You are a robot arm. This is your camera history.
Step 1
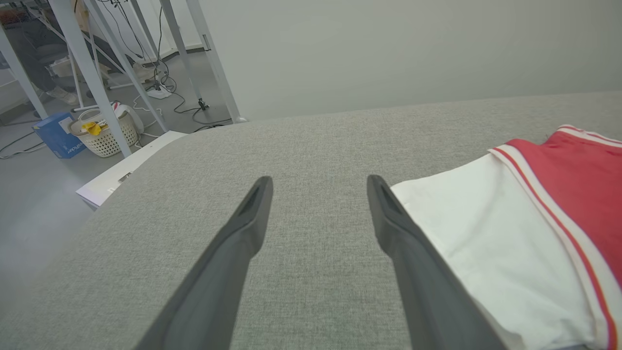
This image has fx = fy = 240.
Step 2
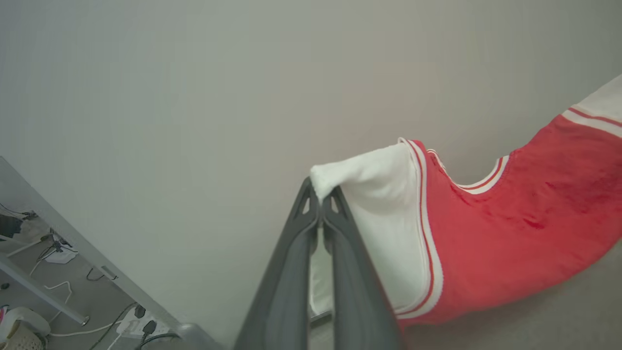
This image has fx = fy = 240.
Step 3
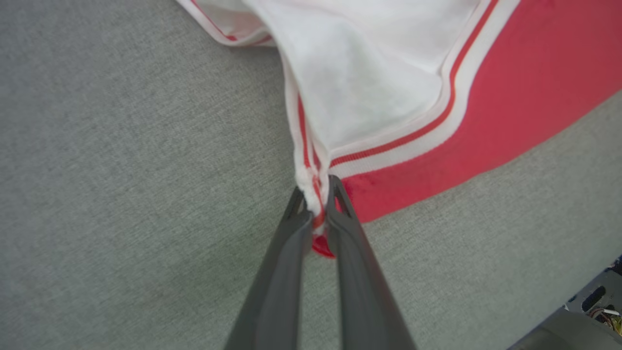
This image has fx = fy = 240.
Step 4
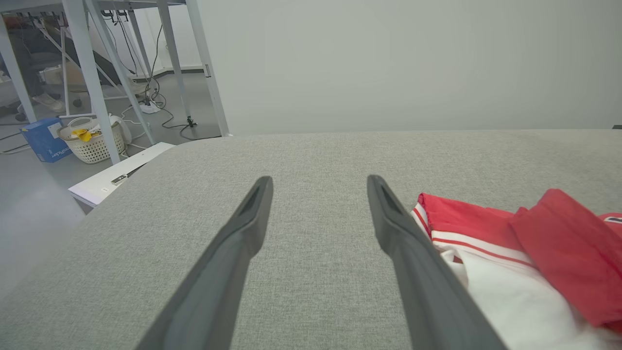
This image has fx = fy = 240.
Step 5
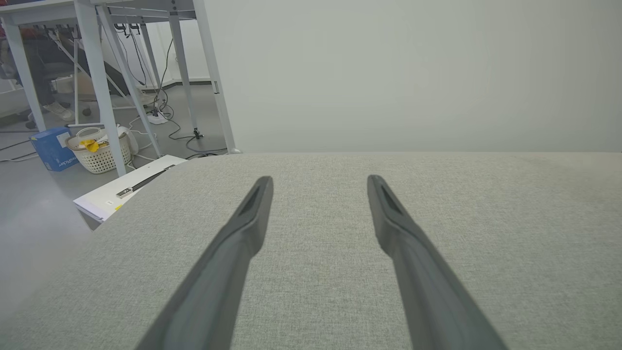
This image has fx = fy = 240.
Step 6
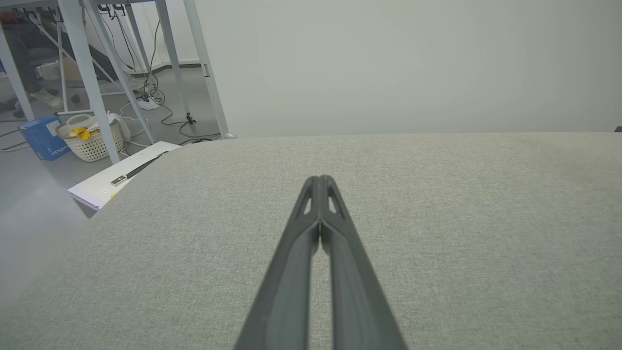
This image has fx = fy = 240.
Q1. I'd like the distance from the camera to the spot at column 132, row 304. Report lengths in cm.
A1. 19.8 centimetres

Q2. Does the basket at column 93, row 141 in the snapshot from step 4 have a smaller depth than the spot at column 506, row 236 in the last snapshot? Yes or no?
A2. no

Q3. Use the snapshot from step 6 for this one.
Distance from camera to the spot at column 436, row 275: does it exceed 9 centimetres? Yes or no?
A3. yes

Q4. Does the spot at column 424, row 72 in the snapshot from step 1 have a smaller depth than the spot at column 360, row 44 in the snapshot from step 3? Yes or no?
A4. no

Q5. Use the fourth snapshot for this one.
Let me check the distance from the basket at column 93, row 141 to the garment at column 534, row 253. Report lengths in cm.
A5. 138.8 centimetres

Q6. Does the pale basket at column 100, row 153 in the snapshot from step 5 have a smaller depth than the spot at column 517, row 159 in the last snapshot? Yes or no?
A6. no

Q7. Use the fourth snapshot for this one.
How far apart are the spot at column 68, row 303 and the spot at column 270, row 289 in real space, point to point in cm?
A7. 17.7 centimetres

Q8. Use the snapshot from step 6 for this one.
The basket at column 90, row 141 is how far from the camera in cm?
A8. 98.1 centimetres

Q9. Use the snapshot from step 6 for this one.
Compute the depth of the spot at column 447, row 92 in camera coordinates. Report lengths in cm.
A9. 57.9 centimetres

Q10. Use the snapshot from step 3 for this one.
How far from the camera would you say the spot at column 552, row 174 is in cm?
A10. 13.2 centimetres

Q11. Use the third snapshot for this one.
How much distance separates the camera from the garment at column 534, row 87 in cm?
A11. 12.6 centimetres

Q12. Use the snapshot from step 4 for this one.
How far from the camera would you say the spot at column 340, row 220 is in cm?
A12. 24.6 centimetres

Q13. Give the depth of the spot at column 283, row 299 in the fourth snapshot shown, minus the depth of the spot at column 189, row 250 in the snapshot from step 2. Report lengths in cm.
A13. -19.1 centimetres

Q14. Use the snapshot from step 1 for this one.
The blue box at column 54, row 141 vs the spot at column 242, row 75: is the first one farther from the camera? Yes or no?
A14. yes

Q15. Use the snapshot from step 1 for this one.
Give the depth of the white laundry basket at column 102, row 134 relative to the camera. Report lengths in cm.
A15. 96.0 centimetres

